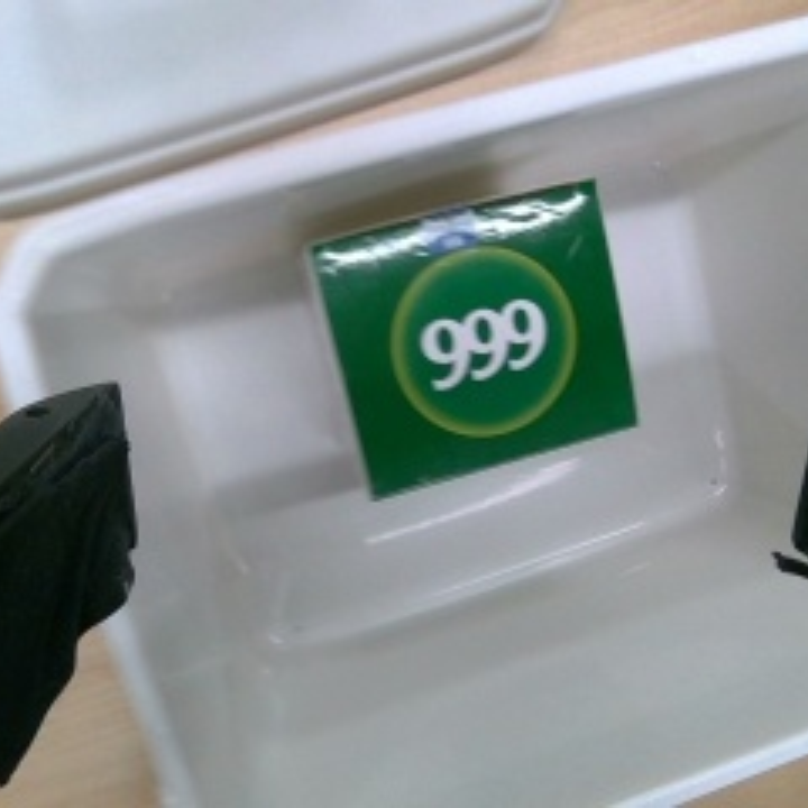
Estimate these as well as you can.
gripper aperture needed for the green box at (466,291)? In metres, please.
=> 0.084
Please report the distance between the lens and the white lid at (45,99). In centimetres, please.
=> 23.6
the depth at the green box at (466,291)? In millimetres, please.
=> 208
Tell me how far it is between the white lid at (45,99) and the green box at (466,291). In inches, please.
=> 6.0
